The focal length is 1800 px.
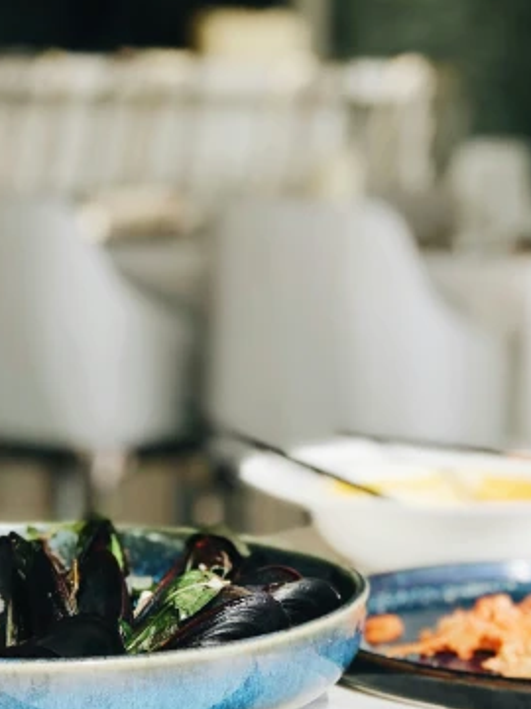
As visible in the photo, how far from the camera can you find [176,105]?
6.54 m

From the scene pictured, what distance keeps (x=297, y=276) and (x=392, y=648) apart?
2407 millimetres

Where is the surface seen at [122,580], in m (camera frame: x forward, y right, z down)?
(0.74, -0.06, 0.09)

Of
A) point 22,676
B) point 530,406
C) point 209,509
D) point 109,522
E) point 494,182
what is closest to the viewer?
point 22,676

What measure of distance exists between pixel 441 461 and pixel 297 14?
28.9 ft

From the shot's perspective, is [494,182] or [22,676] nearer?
[22,676]

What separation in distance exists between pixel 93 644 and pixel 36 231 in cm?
288

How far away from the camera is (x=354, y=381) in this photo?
324 centimetres

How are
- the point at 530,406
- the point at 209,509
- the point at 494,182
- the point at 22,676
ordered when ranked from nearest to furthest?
the point at 22,676 < the point at 530,406 < the point at 209,509 < the point at 494,182

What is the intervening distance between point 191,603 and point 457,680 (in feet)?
0.40

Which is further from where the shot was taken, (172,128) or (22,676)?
(172,128)

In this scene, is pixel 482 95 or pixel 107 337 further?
pixel 482 95

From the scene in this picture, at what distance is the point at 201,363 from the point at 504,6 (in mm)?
7909

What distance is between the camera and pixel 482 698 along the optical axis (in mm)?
747

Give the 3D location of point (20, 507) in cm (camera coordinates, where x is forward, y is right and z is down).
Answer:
(382, -52, 32)

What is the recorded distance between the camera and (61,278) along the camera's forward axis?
3461 mm

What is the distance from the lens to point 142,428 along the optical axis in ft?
11.5

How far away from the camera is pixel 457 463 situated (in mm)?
1148

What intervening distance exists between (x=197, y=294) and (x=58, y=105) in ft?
9.13

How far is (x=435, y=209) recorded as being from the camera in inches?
186

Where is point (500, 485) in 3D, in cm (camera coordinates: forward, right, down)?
(111, 15, 8)

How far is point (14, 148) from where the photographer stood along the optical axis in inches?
245

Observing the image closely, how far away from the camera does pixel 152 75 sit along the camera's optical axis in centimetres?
637
